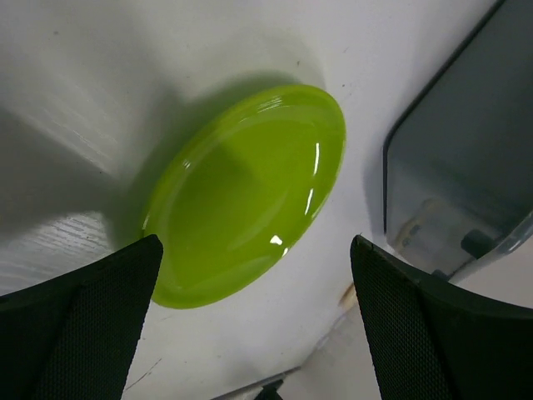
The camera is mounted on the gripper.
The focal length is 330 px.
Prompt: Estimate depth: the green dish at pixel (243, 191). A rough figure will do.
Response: Approx. 187 mm

